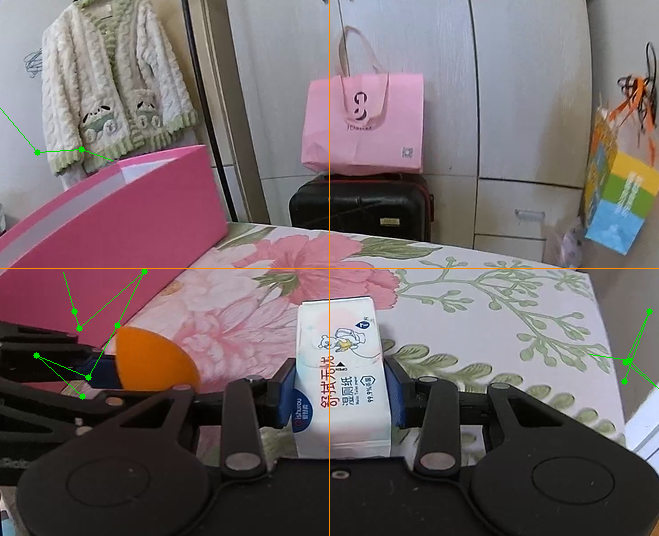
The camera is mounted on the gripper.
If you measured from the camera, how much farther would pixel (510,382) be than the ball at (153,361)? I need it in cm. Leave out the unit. 3.1
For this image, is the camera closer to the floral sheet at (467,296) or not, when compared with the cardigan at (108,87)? yes
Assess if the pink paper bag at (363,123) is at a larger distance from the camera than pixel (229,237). yes
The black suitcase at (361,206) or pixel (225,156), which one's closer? black suitcase at (361,206)
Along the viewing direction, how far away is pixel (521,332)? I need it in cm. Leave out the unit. 19.7
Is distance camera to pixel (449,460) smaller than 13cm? yes
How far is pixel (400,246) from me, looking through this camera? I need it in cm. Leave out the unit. 30.6
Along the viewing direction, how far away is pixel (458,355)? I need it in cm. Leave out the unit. 18.9
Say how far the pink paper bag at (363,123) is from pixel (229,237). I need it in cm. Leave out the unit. 55.6
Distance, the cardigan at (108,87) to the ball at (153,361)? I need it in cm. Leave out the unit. 109.4
